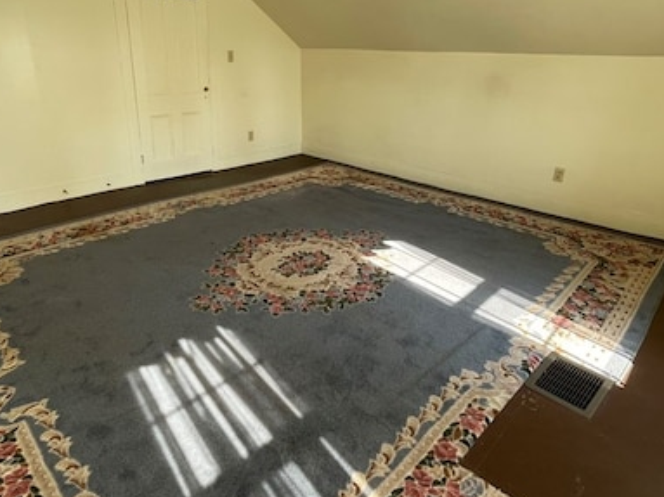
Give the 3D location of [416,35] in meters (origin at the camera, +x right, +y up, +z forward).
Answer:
(0.77, 1.97, 4.06)

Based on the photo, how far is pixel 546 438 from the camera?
1836mm

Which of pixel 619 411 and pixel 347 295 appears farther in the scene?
pixel 347 295

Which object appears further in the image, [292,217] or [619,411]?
[292,217]

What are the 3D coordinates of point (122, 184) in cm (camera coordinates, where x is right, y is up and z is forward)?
(-205, 64, 429)

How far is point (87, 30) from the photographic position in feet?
11.8

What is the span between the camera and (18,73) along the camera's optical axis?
132 inches

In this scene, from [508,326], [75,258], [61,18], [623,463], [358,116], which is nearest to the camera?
[623,463]

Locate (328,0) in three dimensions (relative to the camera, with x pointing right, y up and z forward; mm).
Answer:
(-43, 2335, 4062)

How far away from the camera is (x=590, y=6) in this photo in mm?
2943

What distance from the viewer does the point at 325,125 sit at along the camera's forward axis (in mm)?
5417

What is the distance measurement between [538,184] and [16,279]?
12.9ft

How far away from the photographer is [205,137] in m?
4.77

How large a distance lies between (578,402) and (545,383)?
13 cm

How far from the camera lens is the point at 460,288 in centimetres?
279

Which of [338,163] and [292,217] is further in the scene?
[338,163]

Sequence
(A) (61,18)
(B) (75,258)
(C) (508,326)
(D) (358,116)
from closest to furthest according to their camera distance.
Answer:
(C) (508,326) < (B) (75,258) < (A) (61,18) < (D) (358,116)

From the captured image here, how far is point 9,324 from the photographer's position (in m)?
2.26

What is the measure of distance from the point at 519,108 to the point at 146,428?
12.0 feet

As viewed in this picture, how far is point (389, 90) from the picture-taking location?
4699 millimetres

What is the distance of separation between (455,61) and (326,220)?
1966 millimetres

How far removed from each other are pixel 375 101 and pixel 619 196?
2.43 meters

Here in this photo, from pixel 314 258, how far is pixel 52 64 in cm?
273
